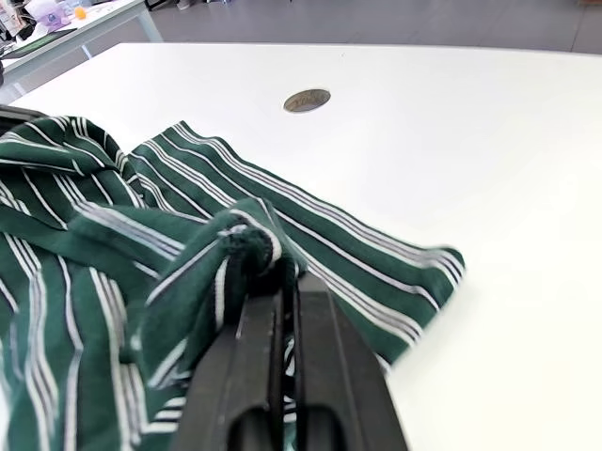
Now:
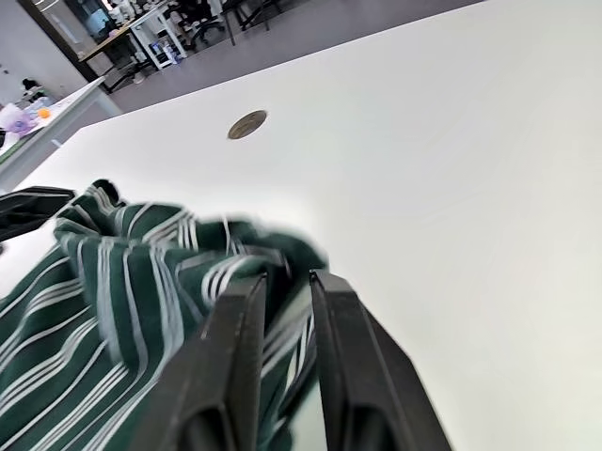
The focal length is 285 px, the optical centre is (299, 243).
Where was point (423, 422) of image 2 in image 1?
on the gripper
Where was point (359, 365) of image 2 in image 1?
on the gripper
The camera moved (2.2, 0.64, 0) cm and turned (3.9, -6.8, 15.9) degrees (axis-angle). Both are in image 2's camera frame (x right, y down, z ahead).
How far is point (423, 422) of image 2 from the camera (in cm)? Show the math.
Match in image 1: it moves with the camera, so can't triangulate
Estimated depth ≈ 5.3 cm
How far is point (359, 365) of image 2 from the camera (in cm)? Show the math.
Match in image 1: it moves with the camera, so can't triangulate
Estimated depth ≈ 6.0 cm
